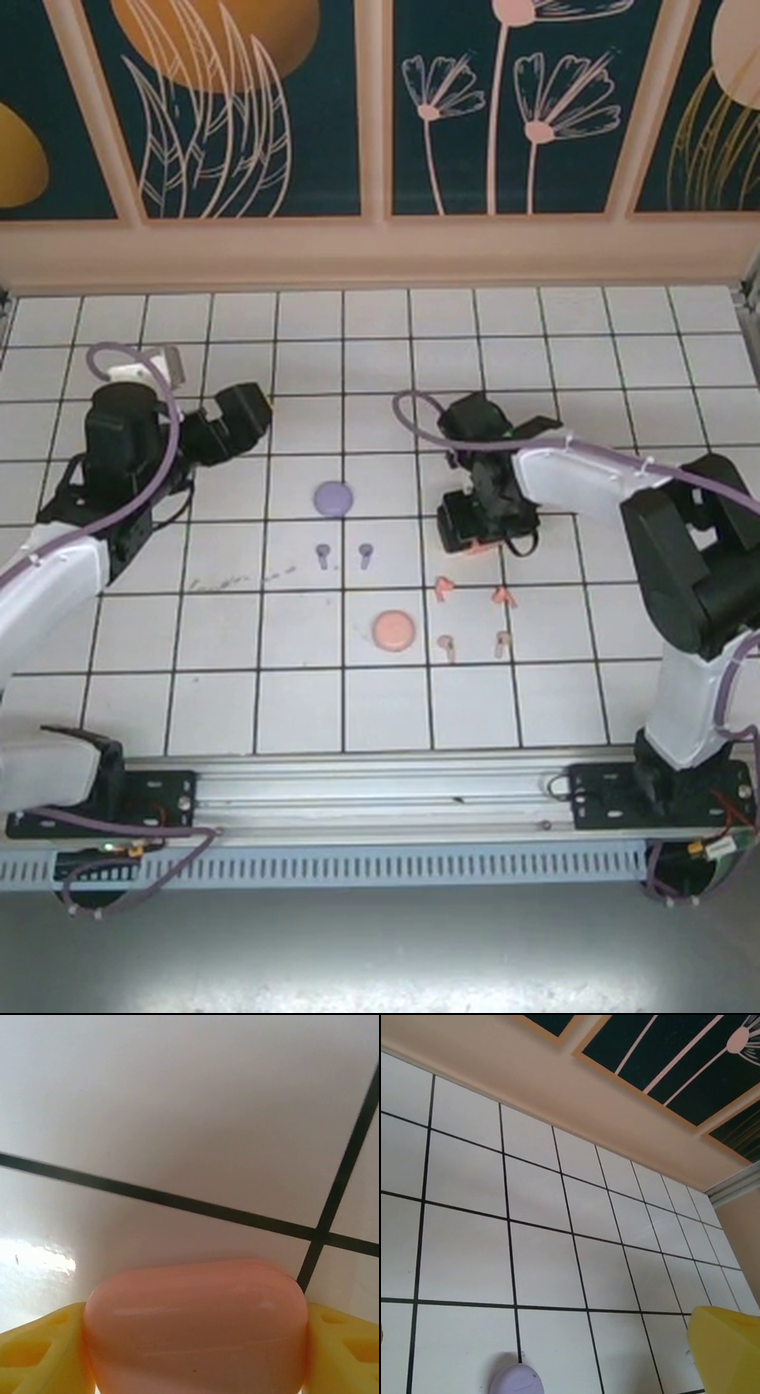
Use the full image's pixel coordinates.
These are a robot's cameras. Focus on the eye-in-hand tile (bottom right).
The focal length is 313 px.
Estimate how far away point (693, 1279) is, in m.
0.54
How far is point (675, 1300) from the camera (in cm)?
48.2
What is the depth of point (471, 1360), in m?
0.27
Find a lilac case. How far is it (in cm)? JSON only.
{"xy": [513, 1380], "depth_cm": 25.7}
